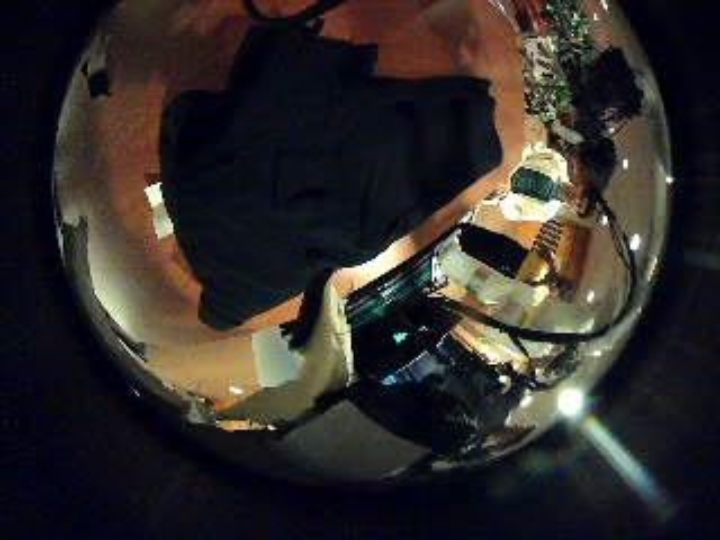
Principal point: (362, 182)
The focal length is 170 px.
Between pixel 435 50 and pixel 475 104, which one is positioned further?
pixel 475 104

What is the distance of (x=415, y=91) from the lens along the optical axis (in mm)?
193

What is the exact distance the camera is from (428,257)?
45.4cm

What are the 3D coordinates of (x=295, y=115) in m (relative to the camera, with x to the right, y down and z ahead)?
(-0.059, -0.059, 0.139)

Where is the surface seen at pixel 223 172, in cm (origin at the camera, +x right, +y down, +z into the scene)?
(-10.6, -0.8, 10.7)

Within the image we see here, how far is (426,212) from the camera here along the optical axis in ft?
0.833

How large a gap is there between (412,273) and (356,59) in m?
0.507

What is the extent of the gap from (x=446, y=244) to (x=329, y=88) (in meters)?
0.520

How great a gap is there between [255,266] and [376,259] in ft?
0.627

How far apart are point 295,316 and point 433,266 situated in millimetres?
415

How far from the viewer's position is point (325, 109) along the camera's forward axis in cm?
15.0

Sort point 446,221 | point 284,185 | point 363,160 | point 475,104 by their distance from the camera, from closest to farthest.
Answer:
point 284,185 < point 363,160 < point 475,104 < point 446,221

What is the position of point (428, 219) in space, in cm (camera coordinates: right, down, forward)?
(12.6, 7.1, 30.9)

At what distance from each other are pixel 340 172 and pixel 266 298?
6.07 inches

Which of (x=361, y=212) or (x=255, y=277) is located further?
(x=361, y=212)

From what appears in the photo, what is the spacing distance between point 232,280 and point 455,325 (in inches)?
22.71

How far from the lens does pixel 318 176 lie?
0.536 ft

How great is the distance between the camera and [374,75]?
0.601ft

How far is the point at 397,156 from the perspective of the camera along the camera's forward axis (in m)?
0.202

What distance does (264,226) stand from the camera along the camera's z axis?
0.454 ft

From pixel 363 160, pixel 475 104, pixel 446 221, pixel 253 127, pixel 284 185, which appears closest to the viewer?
pixel 253 127

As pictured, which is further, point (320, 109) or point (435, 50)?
point (435, 50)

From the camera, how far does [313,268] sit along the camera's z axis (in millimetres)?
166
